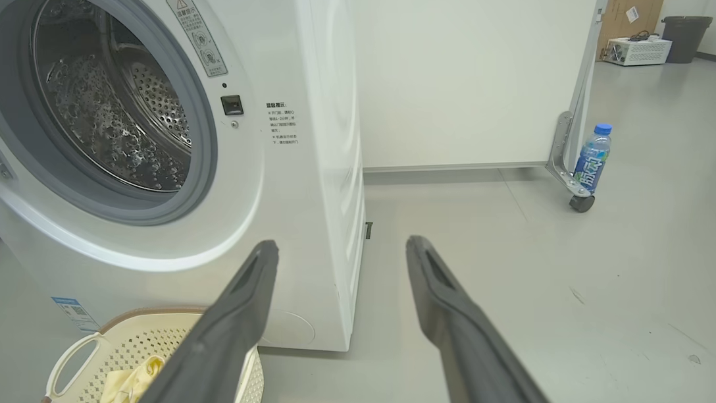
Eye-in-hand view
**Would the cream basket at (126, 344) be farther from the viewpoint than the white panel at (476, 68)? Yes or no?**
No.

**Work out how far the blue-capped plastic bottle at (591, 157) is from the camera's viewpoint. Tell me briefly.**
936 millimeters from the camera.

**Next: the surface at (422, 368) or the white washing machine at (312, 188), which is closer to the camera? Answer in a sentence.**
That would be the white washing machine at (312, 188).

**What distance is the surface at (296, 38) from the camera at? Tell me briefly.**
302 millimeters, roughly.

**The surface at (34, 54) vs the surface at (631, 105), which is nearer the lens? Answer in a sentence.**
That's the surface at (34, 54).

**Give me the depth of the surface at (168, 231). Tell me briefly.**
Depth: 476 millimeters.

**Which is the more distant of the surface at (193, 87) and the surface at (645, 237)? Tell me briefly.**
Looks like the surface at (645, 237).

**Using depth, how far is the cream basket at (126, 344) from the white panel at (476, 68)? Answer in a sentence.**
It comes to 1010 millimeters.

